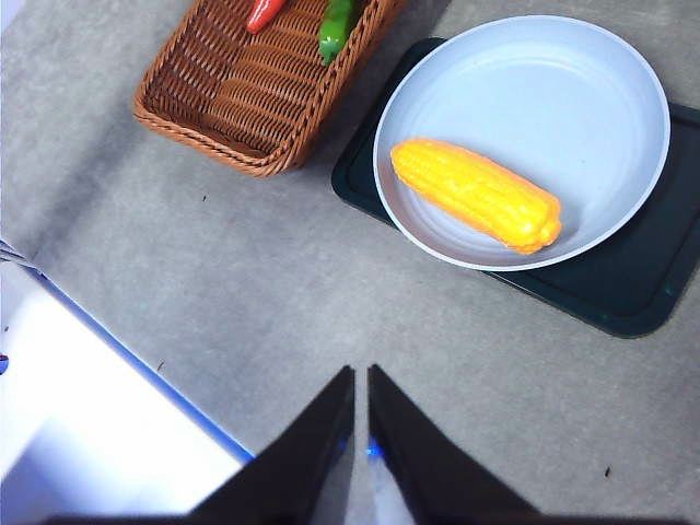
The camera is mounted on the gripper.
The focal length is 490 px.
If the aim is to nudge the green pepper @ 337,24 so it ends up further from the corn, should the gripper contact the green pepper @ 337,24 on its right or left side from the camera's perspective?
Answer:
right
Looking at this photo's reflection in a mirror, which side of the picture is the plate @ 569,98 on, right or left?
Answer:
left
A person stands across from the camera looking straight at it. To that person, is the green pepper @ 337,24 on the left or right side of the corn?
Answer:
right
